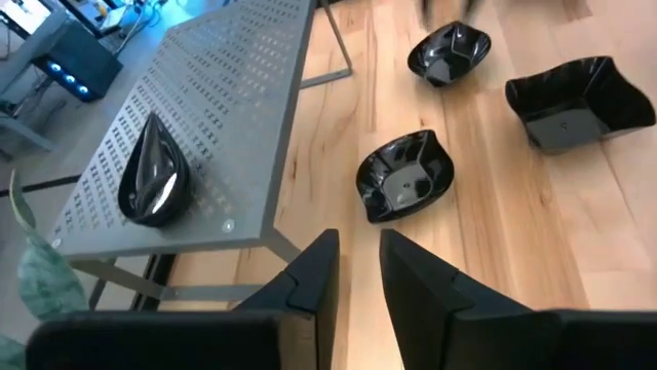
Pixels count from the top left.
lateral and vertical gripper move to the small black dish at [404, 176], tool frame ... 2.4 inches to the right; 1.7 inches down
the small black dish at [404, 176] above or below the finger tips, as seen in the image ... above
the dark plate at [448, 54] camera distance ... 15.0 inches
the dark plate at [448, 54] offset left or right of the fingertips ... 4.9 inches to the right
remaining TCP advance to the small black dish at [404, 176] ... 8.3 inches
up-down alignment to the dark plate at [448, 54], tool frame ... 2.7 inches up
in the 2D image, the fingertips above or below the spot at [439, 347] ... above
